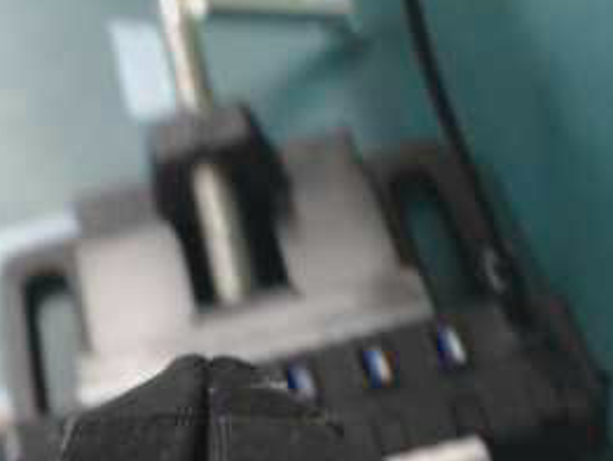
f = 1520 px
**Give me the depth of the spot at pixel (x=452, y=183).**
0.517 metres

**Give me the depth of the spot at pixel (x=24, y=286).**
0.515 metres

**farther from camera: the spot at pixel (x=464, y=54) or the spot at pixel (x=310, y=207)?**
the spot at pixel (x=464, y=54)

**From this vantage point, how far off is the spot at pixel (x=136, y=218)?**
0.501 metres

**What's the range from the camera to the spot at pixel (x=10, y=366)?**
0.489 metres

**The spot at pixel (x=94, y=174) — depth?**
0.551 metres

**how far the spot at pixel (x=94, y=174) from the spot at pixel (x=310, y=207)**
0.099 metres

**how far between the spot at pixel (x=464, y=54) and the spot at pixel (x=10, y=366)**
0.204 metres

